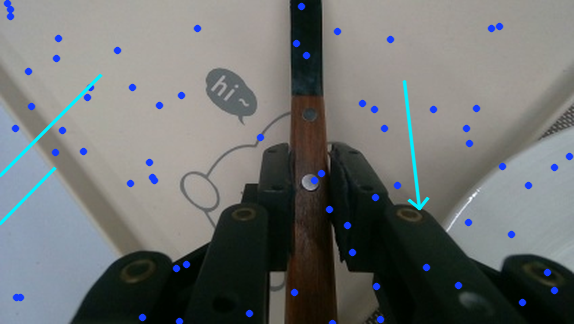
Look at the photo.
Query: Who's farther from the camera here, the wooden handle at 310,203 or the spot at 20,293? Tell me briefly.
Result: Probably the spot at 20,293.
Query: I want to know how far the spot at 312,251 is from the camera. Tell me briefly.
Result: Looks like 88 mm.
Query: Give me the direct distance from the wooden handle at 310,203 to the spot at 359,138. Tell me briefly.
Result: ~57 mm
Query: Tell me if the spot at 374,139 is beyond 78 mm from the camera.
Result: Yep.
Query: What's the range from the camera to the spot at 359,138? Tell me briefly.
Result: 137 mm.
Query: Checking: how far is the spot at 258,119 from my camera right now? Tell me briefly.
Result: The camera is 143 mm from the spot at 258,119.
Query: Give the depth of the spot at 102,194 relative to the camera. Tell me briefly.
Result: I'd estimate 139 mm.
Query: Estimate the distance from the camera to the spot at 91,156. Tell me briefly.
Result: I'd say 145 mm.
